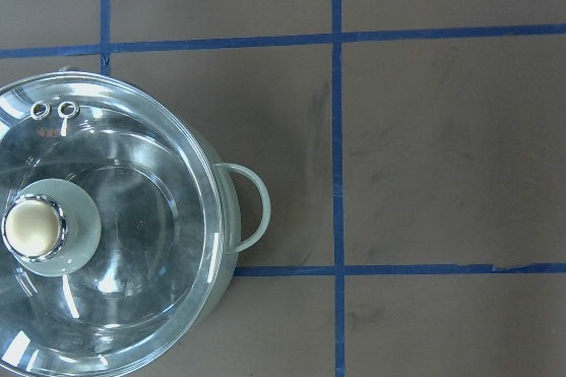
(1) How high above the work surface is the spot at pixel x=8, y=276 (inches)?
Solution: It's 3.6 inches up.
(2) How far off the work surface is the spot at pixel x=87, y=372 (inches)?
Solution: Its height is 5.3 inches.
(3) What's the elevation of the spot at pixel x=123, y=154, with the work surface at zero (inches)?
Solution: It's 3.2 inches up.
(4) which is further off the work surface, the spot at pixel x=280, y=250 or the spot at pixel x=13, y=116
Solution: It's the spot at pixel x=13, y=116.
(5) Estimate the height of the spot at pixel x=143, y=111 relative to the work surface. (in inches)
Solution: It's 5.2 inches up.
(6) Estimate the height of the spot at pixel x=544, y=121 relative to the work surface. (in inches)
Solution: Its height is 0.0 inches.
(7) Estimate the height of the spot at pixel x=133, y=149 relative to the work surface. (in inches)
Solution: Its height is 3.3 inches.
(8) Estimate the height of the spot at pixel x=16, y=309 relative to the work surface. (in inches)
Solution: It's 4.0 inches up.
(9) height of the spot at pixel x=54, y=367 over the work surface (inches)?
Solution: Its height is 5.1 inches.
